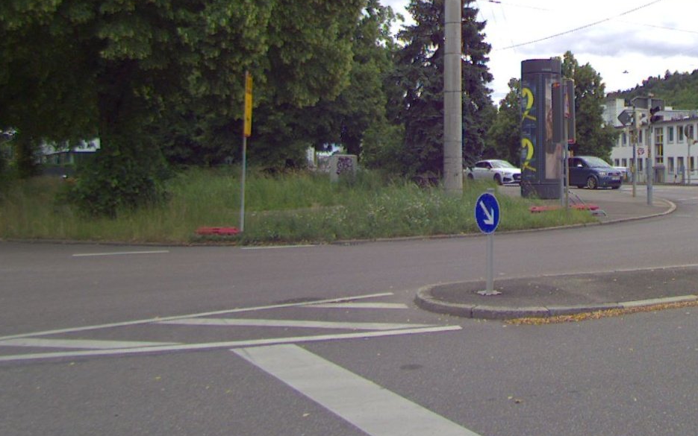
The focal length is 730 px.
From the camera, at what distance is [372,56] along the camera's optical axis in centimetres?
4136

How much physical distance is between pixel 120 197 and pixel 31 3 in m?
4.89

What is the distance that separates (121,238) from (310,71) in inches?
253

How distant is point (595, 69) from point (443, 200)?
6186 cm

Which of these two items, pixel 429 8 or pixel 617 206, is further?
pixel 429 8

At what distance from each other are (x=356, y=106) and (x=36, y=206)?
73.3ft

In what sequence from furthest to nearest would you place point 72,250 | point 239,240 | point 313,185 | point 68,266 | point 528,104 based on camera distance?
point 313,185 → point 528,104 → point 239,240 → point 72,250 → point 68,266

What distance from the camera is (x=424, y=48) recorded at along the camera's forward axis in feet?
107

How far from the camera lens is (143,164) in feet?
62.5

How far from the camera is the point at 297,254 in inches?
476

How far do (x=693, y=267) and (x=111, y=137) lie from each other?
1419 cm

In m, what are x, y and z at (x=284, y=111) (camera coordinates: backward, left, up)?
(-37.13, 3.08, 5.10)

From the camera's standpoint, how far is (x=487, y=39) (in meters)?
31.7

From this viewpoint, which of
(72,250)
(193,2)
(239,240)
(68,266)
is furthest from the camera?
(193,2)

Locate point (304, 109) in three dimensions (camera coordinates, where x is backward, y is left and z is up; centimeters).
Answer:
(-3743, 212, 523)

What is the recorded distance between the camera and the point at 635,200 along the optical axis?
71.4 feet

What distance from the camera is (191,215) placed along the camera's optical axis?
1792cm

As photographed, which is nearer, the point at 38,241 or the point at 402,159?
the point at 38,241

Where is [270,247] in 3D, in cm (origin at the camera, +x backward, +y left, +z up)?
(-1374, 133, -48)

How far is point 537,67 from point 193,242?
14704 mm

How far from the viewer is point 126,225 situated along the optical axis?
16975 mm

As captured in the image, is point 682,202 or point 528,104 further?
point 528,104

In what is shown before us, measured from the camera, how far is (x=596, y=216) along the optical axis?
1740 cm
